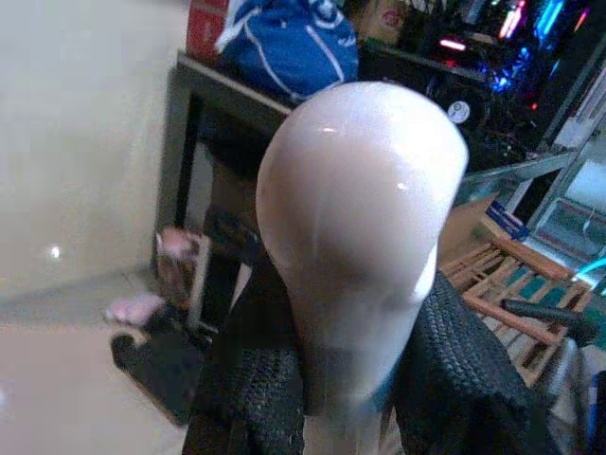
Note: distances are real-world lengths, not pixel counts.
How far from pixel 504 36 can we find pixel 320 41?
1.921 ft

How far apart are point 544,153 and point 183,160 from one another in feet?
3.158

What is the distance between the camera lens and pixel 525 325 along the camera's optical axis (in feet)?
2.209

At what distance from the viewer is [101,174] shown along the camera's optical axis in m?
0.954

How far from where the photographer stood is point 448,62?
1.105m

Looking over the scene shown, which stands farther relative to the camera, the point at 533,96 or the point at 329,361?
the point at 533,96

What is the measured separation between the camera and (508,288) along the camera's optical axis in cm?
82.1

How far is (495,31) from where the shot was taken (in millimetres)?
1030

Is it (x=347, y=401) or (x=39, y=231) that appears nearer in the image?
(x=347, y=401)

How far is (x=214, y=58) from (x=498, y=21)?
0.757 m

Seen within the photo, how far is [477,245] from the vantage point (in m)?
1.025

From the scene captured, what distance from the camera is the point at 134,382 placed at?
864 mm

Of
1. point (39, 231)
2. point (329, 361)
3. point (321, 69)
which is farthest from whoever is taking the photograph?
point (39, 231)

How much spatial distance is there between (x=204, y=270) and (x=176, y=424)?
332 millimetres

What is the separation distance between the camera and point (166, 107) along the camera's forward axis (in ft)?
3.231

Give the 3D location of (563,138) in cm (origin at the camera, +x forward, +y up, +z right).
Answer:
(121.5, 28.1, 81.7)

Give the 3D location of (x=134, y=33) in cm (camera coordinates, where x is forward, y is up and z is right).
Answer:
(85.7, 43.5, -38.8)

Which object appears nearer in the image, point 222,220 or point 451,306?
point 451,306

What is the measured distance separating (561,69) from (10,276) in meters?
1.398

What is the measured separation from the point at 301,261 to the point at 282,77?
2.447ft

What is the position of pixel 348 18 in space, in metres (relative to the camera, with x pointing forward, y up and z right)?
(1.134, 0.619, 0.124)

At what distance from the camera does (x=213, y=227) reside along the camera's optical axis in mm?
799

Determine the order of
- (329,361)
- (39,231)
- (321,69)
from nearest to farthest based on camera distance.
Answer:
(329,361)
(321,69)
(39,231)
